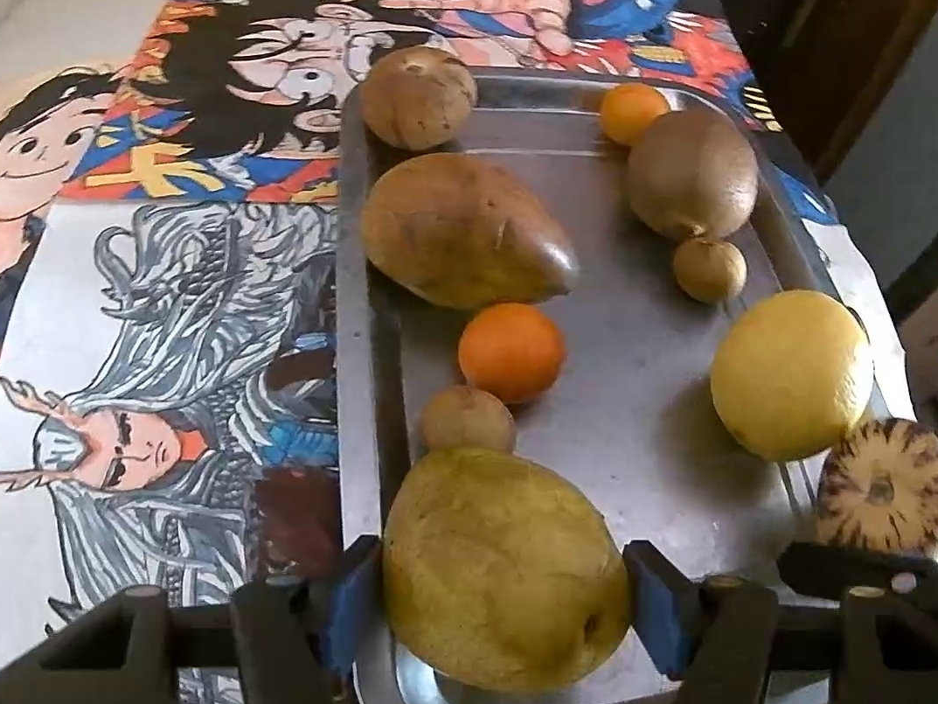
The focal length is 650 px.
**Relative to the steel tray at (x=674, y=516), is steering to the left a move away from or toward it? Answer in JSON.**
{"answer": "away from"}

**Because of the steel tray at (x=674, y=516), which side of the frame is the safe lane, left or right? Answer in JSON.**
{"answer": "left"}

